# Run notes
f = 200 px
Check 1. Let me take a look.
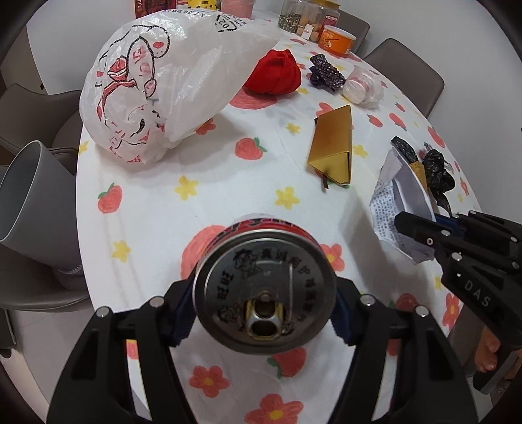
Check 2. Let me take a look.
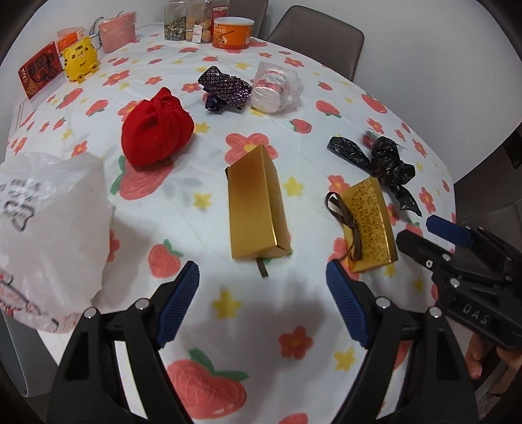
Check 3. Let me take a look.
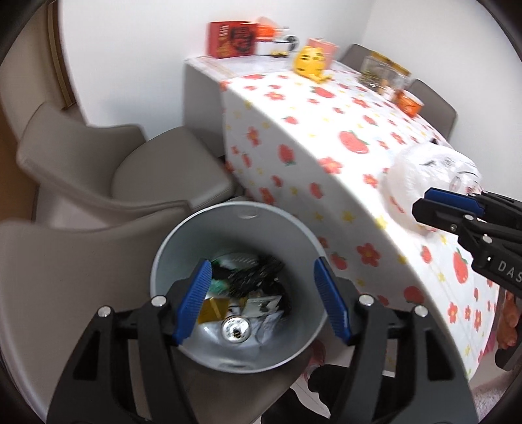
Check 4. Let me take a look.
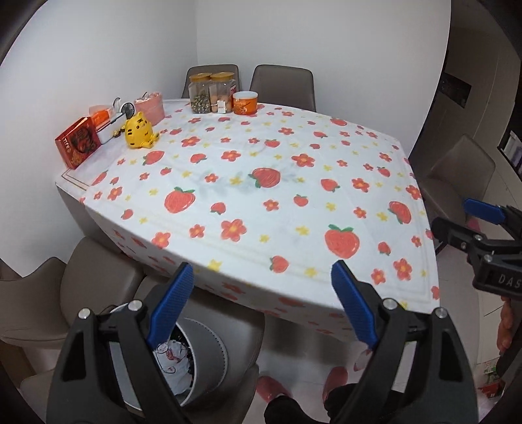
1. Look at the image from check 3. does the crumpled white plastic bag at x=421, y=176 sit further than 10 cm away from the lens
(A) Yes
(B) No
(A)
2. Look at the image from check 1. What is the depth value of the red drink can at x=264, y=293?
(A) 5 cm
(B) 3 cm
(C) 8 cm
(C)
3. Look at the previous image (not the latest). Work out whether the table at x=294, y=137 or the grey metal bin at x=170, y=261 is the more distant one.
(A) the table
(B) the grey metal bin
(A)
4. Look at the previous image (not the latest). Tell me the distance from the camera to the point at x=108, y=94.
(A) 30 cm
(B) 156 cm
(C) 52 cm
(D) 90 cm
(C)
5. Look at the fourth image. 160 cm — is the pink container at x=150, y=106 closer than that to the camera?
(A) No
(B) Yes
(B)
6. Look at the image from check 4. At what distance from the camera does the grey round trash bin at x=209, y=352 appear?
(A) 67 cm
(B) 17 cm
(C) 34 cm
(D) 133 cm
(C)
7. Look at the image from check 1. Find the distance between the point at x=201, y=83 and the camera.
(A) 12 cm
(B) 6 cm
(A)
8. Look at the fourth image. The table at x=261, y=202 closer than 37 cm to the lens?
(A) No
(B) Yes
(A)
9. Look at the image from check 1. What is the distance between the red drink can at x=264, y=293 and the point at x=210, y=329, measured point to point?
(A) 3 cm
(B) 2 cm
(A)
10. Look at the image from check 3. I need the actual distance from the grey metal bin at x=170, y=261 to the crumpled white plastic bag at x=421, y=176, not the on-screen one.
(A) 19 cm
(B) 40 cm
(B)
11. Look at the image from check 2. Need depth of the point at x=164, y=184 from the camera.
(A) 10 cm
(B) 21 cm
(B)
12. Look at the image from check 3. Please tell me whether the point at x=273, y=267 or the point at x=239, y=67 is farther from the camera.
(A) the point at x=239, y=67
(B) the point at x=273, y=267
(A)
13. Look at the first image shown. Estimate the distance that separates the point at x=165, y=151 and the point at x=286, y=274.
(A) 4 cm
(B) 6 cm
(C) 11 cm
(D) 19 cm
(D)
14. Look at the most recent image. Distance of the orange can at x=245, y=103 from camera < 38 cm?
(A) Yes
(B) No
(B)
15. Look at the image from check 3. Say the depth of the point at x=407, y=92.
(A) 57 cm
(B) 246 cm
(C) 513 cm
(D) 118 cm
(A)
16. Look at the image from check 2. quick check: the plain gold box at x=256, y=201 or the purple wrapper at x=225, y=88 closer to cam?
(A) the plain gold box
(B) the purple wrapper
(A)
